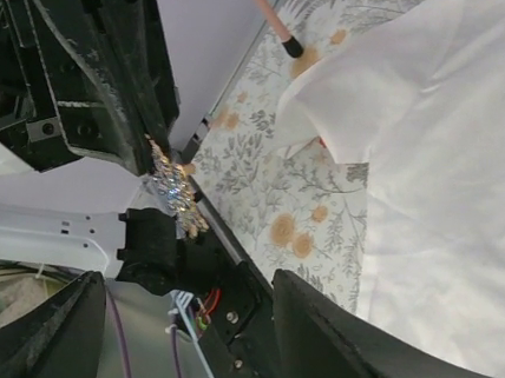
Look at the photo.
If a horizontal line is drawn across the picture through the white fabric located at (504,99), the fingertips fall below it.
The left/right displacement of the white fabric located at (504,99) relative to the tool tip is 25 centimetres to the right.
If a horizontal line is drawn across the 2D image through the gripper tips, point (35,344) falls below it.
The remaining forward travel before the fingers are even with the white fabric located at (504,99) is 24 centimetres.
